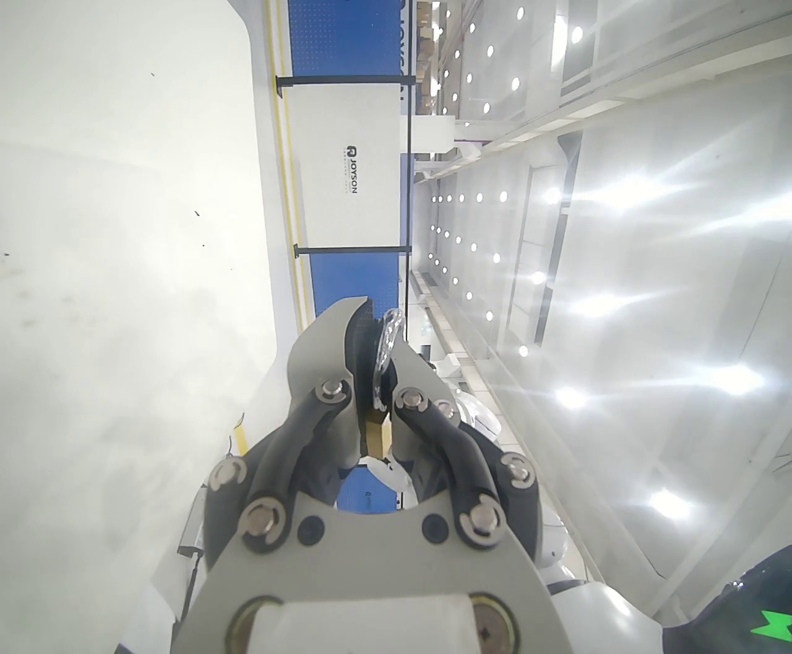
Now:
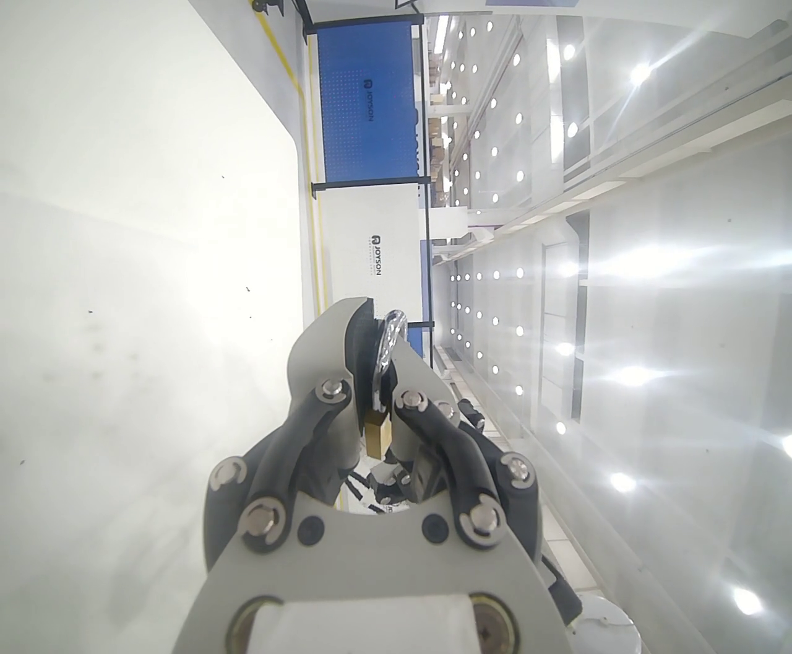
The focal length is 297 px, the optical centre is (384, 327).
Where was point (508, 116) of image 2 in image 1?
[508, 8]
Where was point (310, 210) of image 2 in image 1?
[275, 111]
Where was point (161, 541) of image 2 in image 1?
[134, 473]
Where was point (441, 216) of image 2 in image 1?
[426, 126]
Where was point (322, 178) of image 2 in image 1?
[288, 71]
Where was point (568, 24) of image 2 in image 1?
out of view
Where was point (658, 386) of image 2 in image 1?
[618, 317]
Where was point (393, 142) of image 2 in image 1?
[373, 29]
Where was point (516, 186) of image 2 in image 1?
[510, 96]
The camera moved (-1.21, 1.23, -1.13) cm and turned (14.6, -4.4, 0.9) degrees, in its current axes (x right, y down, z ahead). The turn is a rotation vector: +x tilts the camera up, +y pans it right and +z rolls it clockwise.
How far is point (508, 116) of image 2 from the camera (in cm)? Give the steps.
Match in image 1: (508, 8)
Lens distortion: too large to triangulate
Depth ≈ 571.0 cm
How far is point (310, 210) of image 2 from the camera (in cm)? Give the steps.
Match in image 1: (275, 111)
Lens distortion: too large to triangulate
Depth ≈ 294.7 cm
